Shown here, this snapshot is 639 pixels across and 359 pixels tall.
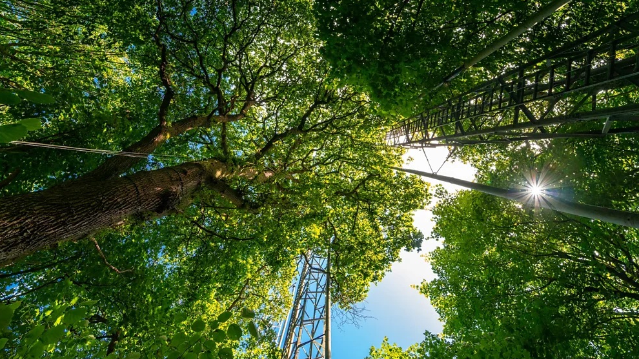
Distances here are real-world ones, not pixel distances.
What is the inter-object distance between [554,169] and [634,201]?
1.71 metres

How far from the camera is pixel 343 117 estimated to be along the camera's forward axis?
10257mm

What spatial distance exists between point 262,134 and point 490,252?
964 cm

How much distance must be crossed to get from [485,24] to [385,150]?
18.2ft

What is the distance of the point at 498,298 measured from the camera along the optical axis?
8.18m

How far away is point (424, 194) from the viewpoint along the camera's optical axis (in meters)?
10.9

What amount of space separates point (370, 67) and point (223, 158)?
4.50 metres

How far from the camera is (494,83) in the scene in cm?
655

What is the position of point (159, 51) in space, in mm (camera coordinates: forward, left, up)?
(8144, 4823, 3858)

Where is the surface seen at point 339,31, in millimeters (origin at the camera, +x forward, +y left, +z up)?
(4889, -373, 2708)

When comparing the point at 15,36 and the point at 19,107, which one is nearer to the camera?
the point at 19,107

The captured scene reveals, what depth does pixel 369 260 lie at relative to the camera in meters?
9.73

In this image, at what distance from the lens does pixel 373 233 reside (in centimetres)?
1046

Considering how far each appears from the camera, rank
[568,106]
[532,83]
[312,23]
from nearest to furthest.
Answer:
[532,83], [568,106], [312,23]

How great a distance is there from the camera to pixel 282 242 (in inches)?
308

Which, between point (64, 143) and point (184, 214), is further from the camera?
point (184, 214)

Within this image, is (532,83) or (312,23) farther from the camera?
(312,23)

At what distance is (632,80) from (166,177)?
26.6 ft

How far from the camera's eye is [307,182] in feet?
28.4

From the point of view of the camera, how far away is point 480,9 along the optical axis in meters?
4.48

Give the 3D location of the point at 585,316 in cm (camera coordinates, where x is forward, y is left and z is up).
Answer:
(646, -652, -337)

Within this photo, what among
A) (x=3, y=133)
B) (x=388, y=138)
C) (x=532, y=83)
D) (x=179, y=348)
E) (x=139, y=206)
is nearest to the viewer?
(x=3, y=133)

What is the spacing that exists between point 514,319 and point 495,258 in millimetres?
3405
